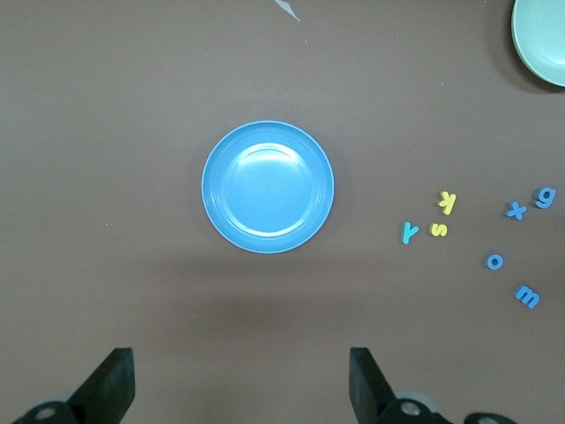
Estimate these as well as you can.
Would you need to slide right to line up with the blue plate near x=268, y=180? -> yes
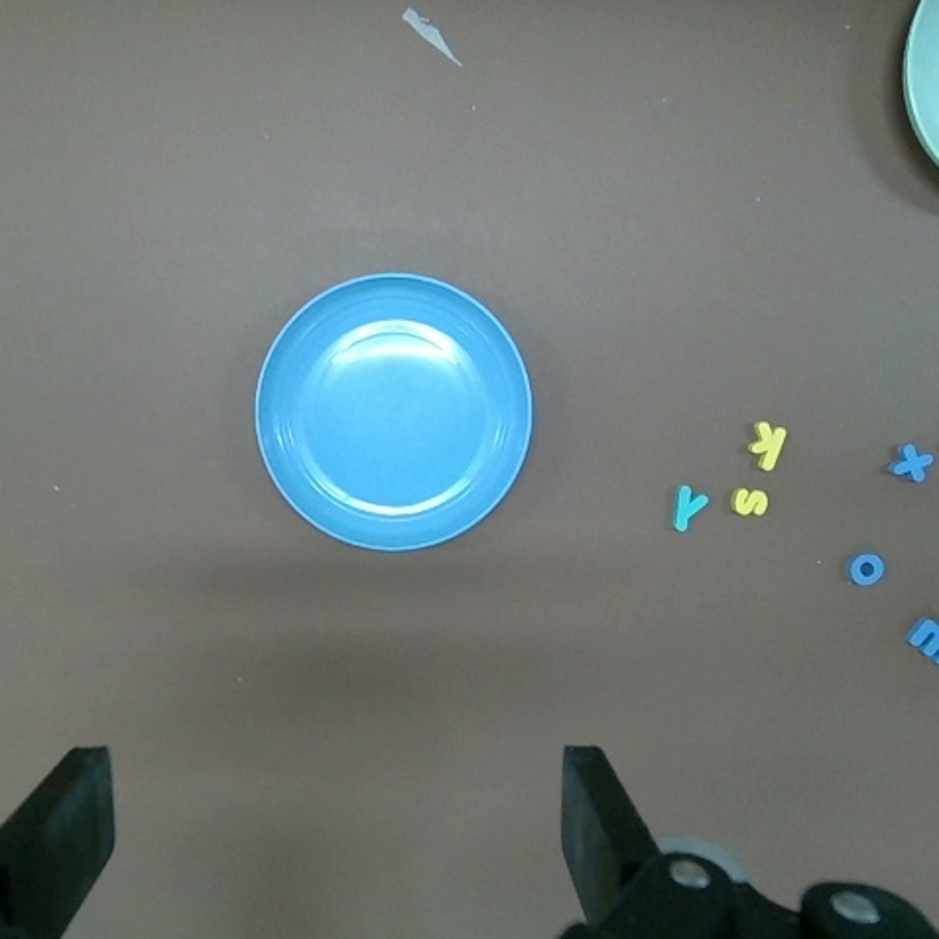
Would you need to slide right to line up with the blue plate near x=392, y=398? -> yes
